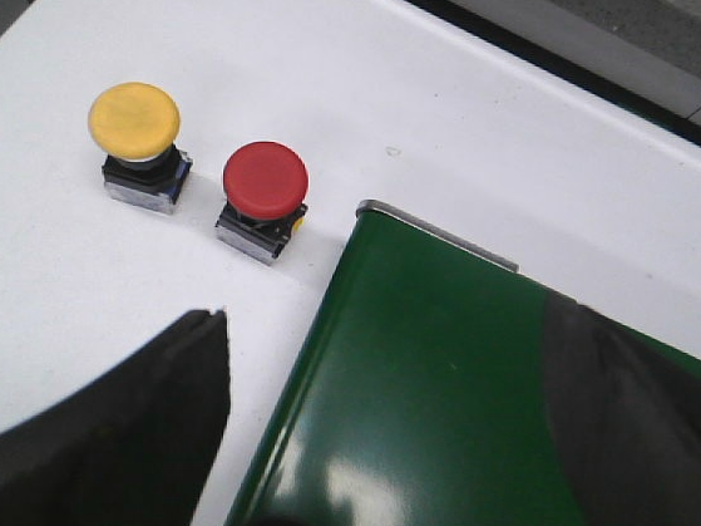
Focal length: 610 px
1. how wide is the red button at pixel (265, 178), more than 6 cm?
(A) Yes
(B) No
B
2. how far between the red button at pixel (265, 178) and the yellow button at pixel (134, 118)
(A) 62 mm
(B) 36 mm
A
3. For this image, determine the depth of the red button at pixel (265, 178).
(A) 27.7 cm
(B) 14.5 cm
A
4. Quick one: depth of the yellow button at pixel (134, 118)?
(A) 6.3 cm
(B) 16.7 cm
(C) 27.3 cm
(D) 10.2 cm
C
